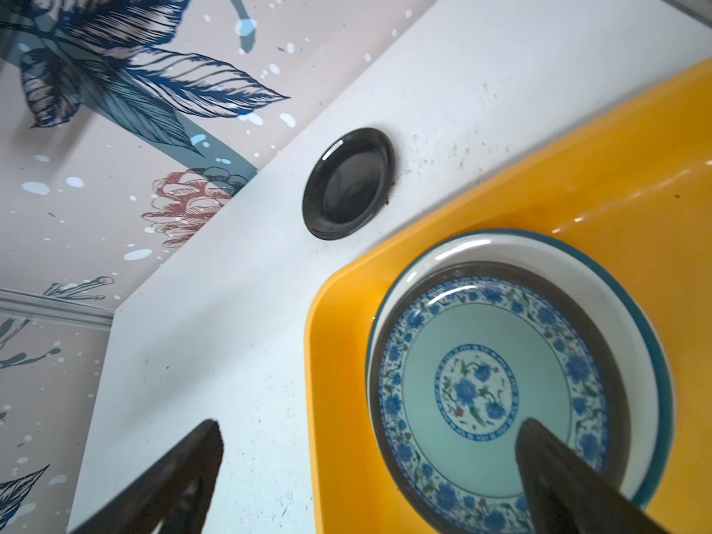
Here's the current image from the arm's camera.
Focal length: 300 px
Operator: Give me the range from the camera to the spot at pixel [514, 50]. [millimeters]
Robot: 310 millimeters, roughly.
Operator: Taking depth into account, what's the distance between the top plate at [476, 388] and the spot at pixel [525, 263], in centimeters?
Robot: I'd say 8.2 centimeters.
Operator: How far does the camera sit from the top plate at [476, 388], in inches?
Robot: About 7.5 inches.
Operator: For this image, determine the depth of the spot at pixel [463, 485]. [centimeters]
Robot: That's 17.9 centimeters.
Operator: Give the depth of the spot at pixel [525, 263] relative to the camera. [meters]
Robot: Estimated at 0.189 meters.
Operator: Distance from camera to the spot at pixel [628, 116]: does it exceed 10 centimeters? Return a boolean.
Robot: true
